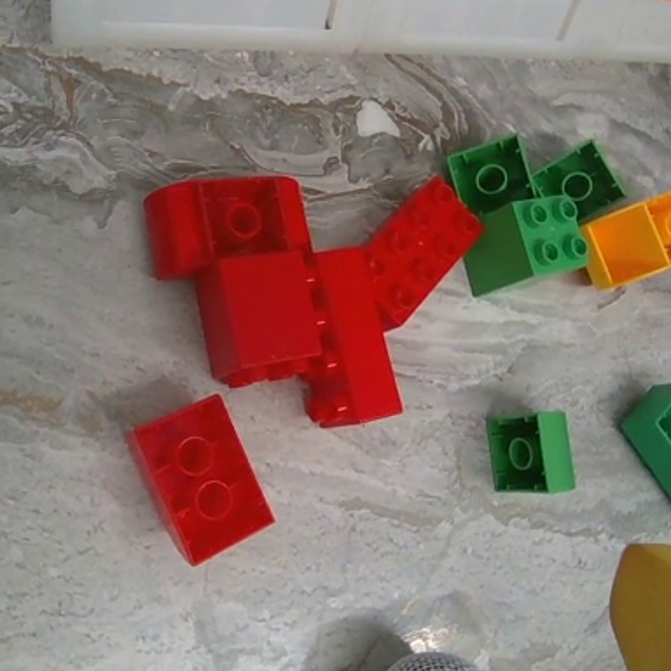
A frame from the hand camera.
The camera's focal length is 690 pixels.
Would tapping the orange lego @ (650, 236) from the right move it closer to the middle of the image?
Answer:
yes
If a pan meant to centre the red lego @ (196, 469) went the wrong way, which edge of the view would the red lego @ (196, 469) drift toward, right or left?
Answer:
left
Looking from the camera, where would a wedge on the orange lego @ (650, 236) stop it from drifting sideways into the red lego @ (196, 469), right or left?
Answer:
left
